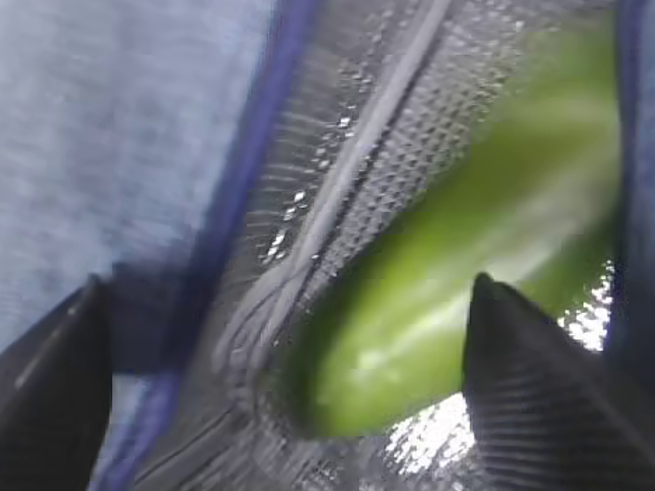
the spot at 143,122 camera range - 0.113 m
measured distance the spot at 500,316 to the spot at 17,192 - 0.081 m
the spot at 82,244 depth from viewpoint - 0.118 m
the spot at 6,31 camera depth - 0.104 m
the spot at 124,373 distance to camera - 0.126 m
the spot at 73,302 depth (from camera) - 0.107 m
